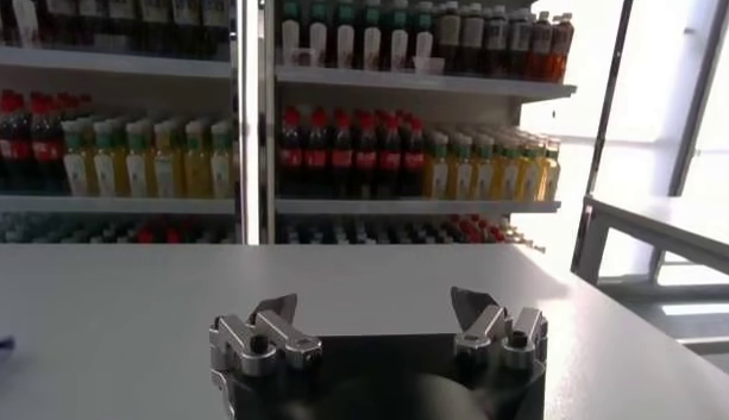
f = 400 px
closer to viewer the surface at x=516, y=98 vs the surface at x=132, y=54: surface at x=132, y=54
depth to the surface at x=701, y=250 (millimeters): 791
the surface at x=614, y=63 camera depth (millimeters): 1064
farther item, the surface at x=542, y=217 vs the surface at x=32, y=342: surface at x=542, y=217
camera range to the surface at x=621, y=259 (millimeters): 2200
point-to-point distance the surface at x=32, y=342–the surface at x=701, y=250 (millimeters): 1077
